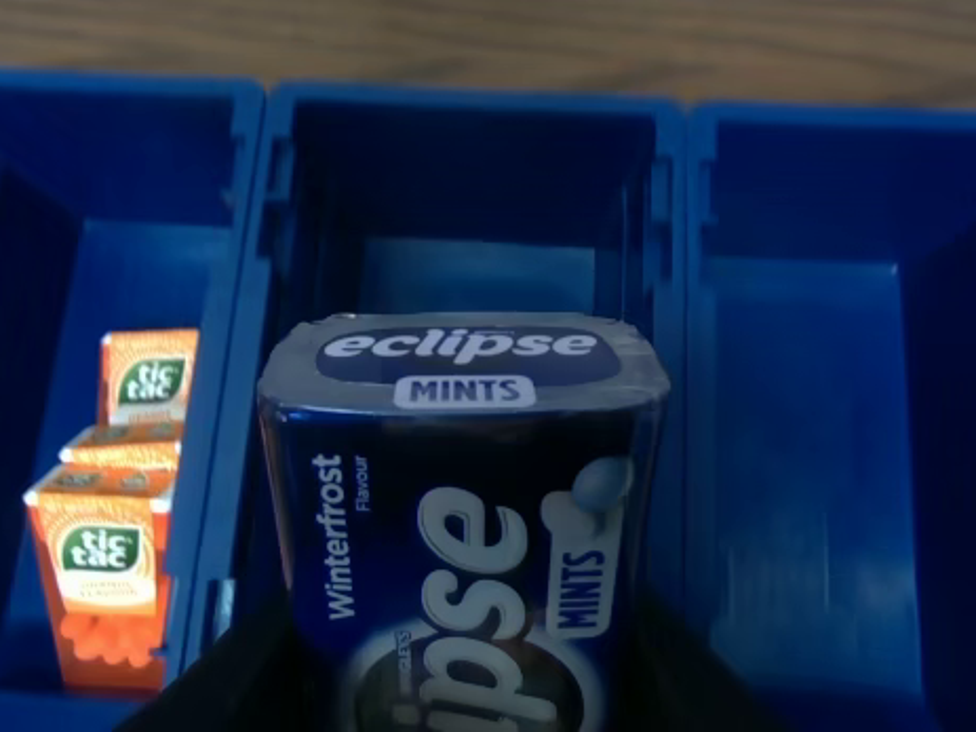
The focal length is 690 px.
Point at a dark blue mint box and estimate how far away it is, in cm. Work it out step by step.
Position in the image: (466, 498)
Edges: (277, 523), (639, 523)
Size in pixels = 639 − 277 = 362 px
Actual size ≈ 3.5 cm
Distance = focal length × actual size / size in pixels = 690 × 3.5 / 362 = 6.7 cm
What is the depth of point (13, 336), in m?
0.208
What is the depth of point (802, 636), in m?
0.208
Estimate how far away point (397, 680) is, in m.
0.068
